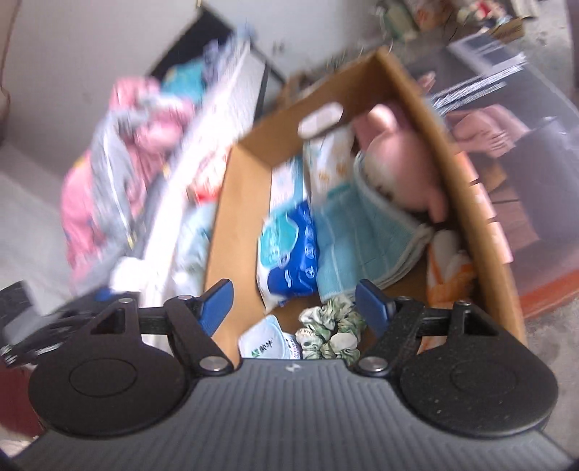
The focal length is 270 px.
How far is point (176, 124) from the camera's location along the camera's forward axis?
1174 mm

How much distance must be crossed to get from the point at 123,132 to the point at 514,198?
1.375 meters

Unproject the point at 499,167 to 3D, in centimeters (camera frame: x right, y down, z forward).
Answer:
(28.1, -7.2, 28.8)

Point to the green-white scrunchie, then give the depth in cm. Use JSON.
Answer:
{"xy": [331, 332], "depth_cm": 27.2}

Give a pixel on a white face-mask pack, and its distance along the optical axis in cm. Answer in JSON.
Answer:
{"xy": [262, 342], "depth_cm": 26.3}

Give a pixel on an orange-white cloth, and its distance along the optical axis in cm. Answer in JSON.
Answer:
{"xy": [449, 268], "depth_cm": 19.9}

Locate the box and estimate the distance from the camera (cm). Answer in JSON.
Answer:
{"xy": [232, 203], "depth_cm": 39.1}

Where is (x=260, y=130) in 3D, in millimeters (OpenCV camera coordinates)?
(-55, -145, 420)

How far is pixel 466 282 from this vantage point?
18.5 cm

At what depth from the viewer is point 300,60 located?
176.5 cm

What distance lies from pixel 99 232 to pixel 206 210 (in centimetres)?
96.4

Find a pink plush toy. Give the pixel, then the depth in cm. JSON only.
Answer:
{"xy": [398, 159], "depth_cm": 22.6}

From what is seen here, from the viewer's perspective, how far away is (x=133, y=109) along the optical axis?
108.5cm

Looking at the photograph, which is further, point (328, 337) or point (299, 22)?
point (299, 22)

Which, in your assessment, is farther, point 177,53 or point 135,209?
point 177,53

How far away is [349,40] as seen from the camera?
1599 mm

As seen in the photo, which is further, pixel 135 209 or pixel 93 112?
pixel 93 112

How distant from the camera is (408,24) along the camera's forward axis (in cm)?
118.4

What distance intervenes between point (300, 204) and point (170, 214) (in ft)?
1.698

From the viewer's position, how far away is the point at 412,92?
225 mm

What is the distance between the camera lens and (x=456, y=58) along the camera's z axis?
42.1cm

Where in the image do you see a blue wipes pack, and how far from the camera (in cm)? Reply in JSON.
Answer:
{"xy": [290, 254], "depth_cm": 33.4}

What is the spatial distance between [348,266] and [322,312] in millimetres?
59
